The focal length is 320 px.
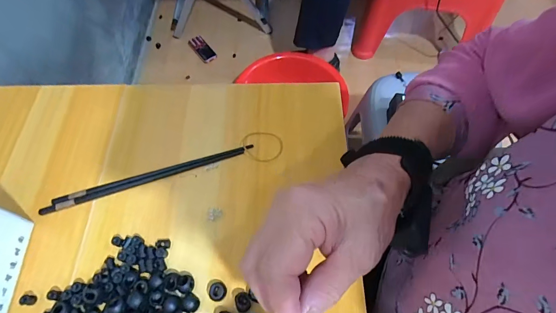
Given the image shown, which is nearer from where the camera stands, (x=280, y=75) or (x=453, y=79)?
(x=453, y=79)

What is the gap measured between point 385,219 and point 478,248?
72 millimetres

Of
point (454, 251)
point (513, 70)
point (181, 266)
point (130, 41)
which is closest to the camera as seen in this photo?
point (454, 251)

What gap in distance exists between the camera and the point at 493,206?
0.22 metres

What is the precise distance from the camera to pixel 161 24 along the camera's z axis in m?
1.28

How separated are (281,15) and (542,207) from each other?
1370 mm

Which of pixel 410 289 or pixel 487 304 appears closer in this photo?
pixel 487 304

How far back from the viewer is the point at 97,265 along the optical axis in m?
0.33

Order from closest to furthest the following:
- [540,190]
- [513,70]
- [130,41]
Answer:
[540,190] → [513,70] → [130,41]

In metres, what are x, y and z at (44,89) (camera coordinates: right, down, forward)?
(-0.324, -0.093, 0.439)

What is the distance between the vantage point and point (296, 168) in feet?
1.24

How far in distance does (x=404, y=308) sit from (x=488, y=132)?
0.607 ft

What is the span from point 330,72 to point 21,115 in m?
0.82

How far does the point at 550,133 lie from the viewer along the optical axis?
8.41 inches

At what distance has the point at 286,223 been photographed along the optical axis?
195mm

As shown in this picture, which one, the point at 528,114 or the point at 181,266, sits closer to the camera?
the point at 528,114

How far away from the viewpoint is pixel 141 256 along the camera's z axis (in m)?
0.33

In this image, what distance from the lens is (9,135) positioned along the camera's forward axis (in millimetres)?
405

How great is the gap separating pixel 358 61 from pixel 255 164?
0.91 meters

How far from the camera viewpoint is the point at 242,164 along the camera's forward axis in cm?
38.4

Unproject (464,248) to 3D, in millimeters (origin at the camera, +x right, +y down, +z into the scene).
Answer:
(139, 69, 237)

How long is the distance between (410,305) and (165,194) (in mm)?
278

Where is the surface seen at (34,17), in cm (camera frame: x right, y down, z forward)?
(-49.1, -28.0, 63.8)
